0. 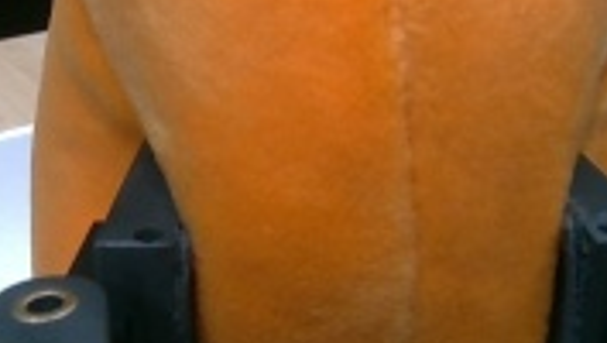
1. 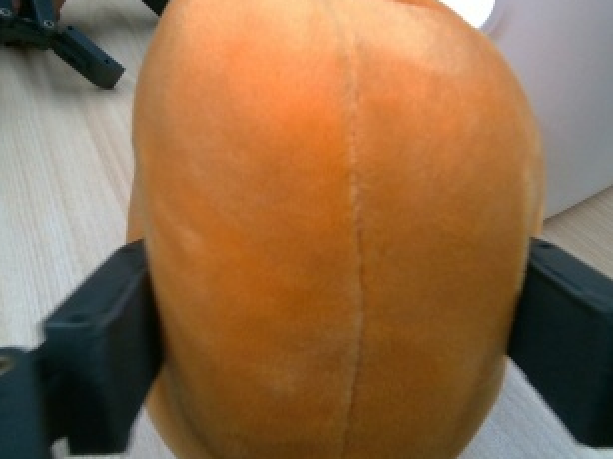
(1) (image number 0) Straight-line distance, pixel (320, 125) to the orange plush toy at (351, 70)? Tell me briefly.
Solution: ~0.6 centimetres
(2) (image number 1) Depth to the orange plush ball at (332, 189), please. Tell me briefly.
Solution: It's roughly 6.2 centimetres from the lens.
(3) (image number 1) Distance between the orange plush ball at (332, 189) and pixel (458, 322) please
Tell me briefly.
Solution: Just about 3.4 centimetres.
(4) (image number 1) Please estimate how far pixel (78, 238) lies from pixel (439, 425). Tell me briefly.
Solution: Around 19.7 centimetres.
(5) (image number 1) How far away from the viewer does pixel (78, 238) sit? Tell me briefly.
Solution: About 21.6 centimetres.
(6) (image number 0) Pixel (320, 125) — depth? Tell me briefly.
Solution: 6.7 centimetres or so.
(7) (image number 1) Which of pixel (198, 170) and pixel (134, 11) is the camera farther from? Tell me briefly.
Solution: Pixel (134, 11) is more distant.
